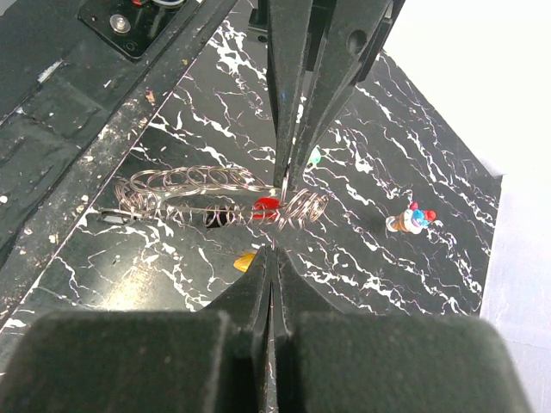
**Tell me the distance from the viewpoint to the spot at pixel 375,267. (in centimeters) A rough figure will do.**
Somewhere near 53cm.

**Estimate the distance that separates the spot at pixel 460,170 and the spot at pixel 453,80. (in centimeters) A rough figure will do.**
About 18cm.

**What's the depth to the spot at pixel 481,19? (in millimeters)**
Its depth is about 549mm.

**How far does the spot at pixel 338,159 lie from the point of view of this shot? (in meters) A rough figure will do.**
About 0.52m.

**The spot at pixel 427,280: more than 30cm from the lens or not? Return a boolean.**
true

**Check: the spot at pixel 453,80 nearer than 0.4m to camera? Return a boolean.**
false

